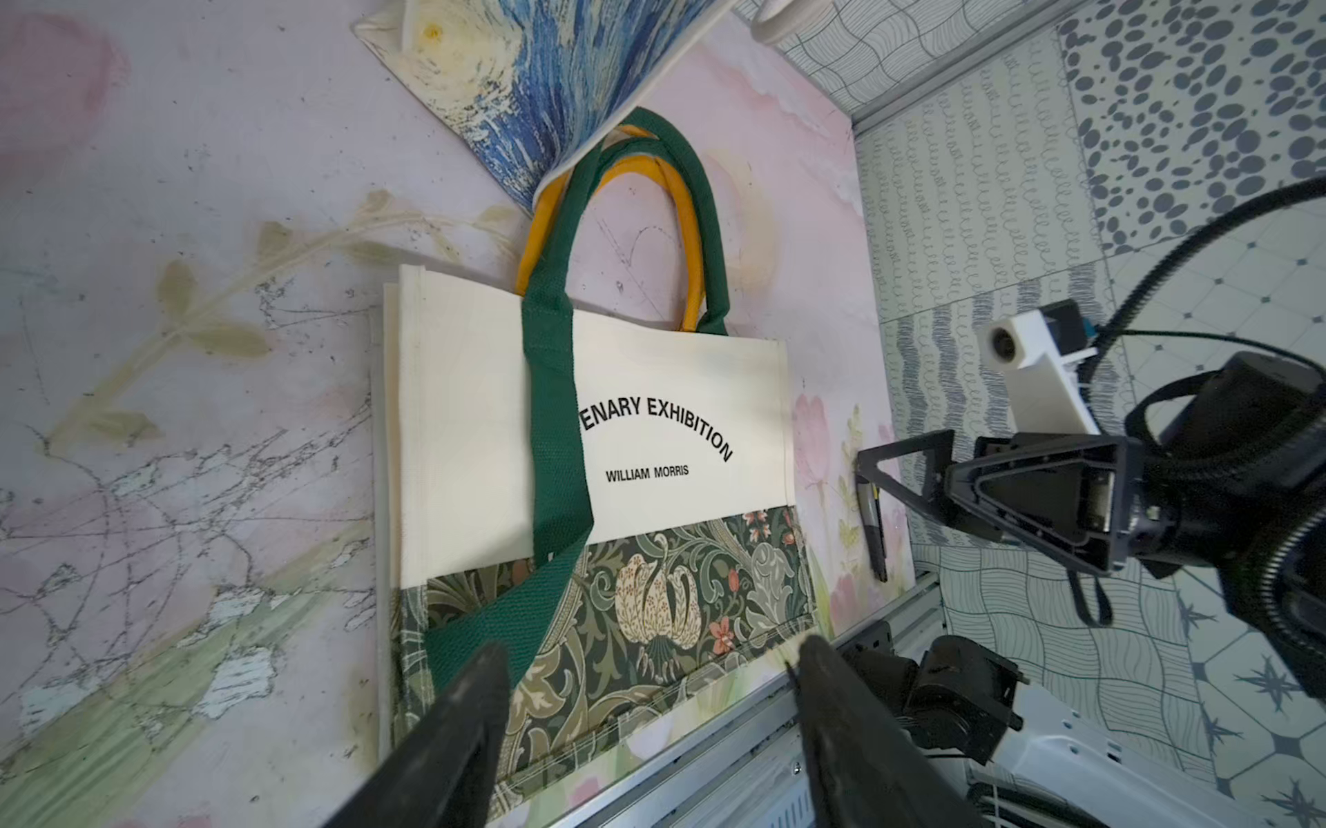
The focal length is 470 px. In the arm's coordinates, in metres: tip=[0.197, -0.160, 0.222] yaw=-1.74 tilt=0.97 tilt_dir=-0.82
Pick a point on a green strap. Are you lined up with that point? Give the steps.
Green strap: at (513, 619)
Going straight down, the gripper lands at: (417, 590)
Gap right in the image ≈ 0.041 m
Gap up in the image ≈ -0.015 m
Image right, in the arm's axes = (cos(yaw), sin(yaw)) = (cos(-1.74), sin(-1.74)) = (-0.168, -0.986)
Image up, in the arm's axes = (-sin(yaw), cos(yaw)) = (0.986, -0.168)
Move = gap right * image right + gap up * image up = 0.041 * (-0.168, -0.986) + (-0.015) * (0.986, -0.168) = (-0.022, -0.038) m
Goal = tip + move = (0.197, -0.160) + (-0.022, -0.038) = (0.175, -0.198) m
Distance to move = sqrt((-0.022)^2 + (-0.038)^2) = 0.044 m
Lined up (within 0.02 m)? 0.044 >= 0.02, so no
